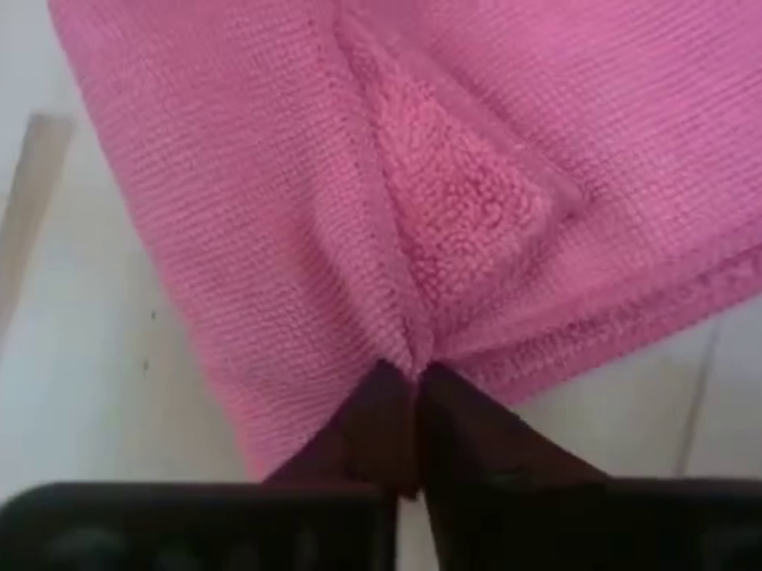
According to the camera on the gripper, do we move up or down to point at the pink towel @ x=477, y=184? Tell me briefly. Go up.
